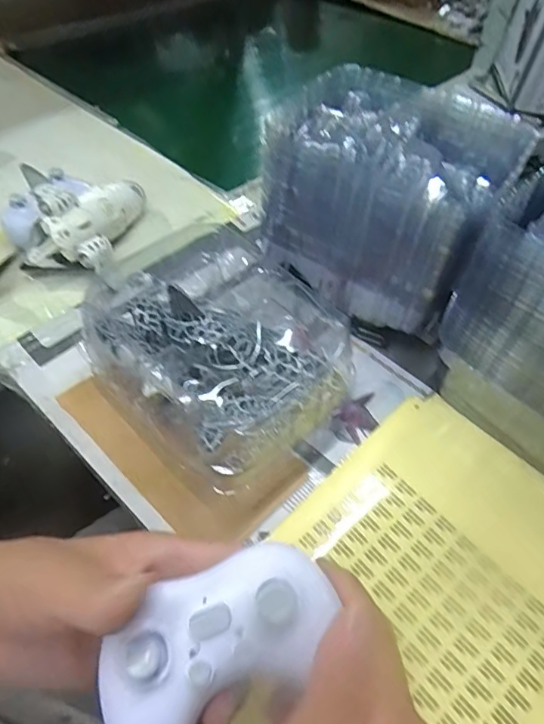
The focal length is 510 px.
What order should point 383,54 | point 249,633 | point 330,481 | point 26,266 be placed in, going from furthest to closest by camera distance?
1. point 383,54
2. point 26,266
3. point 330,481
4. point 249,633

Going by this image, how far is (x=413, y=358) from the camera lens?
500 millimetres

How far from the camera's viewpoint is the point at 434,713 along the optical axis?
1.027 ft

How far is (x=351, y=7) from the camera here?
1073 millimetres

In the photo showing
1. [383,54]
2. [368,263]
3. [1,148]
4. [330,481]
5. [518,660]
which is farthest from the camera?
[383,54]

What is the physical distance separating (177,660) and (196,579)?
3.3 centimetres

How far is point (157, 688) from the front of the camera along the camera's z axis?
0.688 ft

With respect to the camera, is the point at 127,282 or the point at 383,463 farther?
the point at 127,282

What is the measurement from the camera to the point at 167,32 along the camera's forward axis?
1202 mm

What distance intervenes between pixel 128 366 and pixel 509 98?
64.7 cm

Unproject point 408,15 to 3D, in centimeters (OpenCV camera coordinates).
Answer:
(29.3, -74.5, 109.8)

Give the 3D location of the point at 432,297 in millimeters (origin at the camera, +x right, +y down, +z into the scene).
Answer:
(143, -57, 453)

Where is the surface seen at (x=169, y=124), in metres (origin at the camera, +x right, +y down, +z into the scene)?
(-0.278, -0.648, 1.390)

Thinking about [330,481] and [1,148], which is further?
[1,148]

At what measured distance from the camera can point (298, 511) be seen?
0.394m

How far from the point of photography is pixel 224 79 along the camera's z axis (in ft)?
4.516

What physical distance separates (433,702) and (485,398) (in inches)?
9.13

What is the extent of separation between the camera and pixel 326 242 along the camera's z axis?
18.52 inches

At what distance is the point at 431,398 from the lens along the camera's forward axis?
47.3 cm

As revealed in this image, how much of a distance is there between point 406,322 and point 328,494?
0.186 metres

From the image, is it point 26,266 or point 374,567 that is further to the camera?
point 26,266

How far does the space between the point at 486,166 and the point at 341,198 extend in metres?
0.168

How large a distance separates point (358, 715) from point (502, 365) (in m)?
0.291
